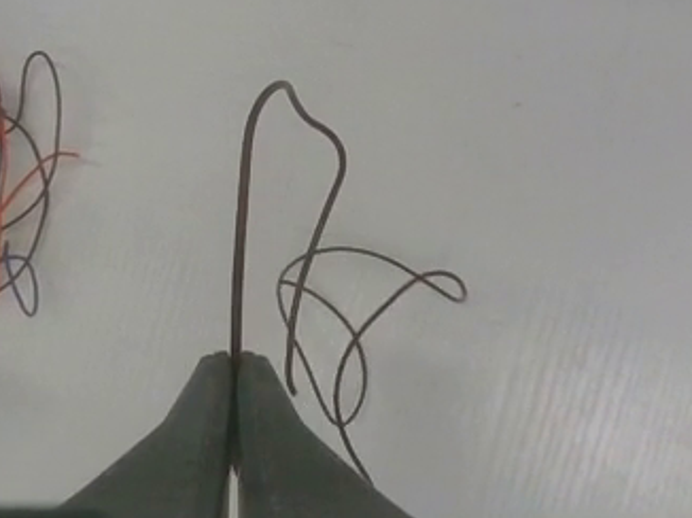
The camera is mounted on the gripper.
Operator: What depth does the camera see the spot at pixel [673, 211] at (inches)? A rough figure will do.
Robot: about 15 inches
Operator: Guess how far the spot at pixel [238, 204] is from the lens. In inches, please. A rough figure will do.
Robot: about 15 inches
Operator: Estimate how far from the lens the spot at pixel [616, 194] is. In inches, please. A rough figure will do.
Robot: about 15 inches
